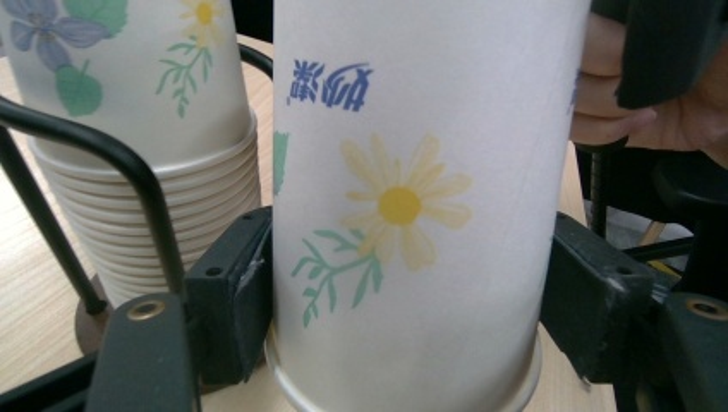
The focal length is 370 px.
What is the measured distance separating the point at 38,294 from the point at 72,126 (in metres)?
0.154

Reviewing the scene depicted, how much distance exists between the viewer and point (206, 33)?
10.5cm

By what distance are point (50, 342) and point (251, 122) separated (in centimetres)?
14.7

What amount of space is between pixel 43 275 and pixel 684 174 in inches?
18.96

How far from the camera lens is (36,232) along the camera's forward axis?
221 millimetres

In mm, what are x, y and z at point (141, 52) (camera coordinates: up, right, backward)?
(39, -57, -95)

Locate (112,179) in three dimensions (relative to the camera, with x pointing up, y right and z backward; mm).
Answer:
(8, -73, -108)

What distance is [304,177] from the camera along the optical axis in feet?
0.177

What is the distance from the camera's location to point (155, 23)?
9.4 centimetres

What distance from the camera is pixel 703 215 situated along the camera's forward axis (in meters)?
0.308

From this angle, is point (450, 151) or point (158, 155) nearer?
point (450, 151)

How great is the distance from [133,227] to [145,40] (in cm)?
6.1

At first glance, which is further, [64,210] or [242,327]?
[64,210]

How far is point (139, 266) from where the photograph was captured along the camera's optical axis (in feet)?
0.445

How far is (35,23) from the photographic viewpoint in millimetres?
88

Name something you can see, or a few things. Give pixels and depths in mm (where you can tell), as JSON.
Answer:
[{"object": "black wire holder", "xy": [138, 182]}, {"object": "single cup", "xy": [412, 196], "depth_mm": 50}]

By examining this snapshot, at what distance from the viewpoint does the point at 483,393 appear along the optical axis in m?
0.059

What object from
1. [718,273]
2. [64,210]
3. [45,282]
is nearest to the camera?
[64,210]
